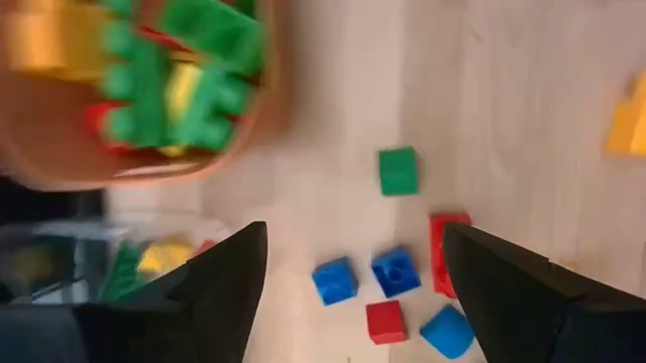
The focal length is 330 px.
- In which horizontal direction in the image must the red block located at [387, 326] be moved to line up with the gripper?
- left
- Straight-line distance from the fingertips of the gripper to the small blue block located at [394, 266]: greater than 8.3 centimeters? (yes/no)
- yes
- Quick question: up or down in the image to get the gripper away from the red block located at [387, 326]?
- up
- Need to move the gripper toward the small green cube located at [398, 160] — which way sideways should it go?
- right
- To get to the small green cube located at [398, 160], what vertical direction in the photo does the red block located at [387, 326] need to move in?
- up
